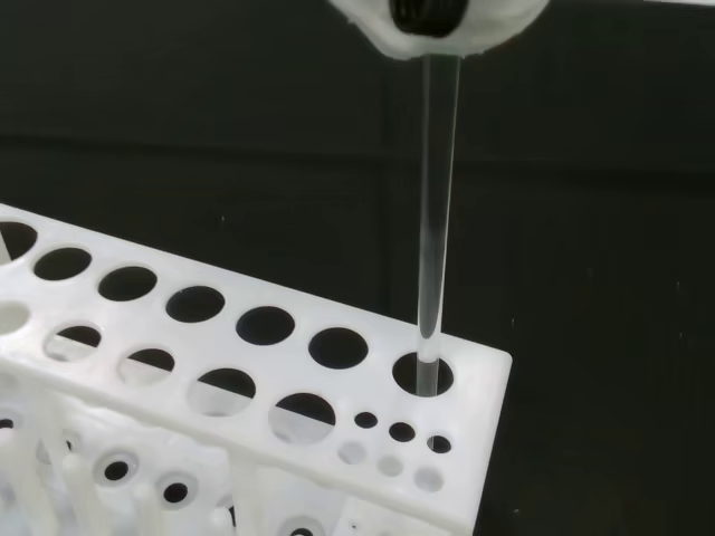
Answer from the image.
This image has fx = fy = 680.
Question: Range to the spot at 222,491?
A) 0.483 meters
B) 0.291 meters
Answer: B

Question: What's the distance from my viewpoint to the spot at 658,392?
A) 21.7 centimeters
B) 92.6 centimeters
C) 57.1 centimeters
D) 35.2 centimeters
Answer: D

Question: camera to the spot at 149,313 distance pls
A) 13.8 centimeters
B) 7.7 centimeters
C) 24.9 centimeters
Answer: C

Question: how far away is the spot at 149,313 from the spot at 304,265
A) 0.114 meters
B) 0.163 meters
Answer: B

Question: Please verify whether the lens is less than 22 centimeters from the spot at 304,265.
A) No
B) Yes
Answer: A

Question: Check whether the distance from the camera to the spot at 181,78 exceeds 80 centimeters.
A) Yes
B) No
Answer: B

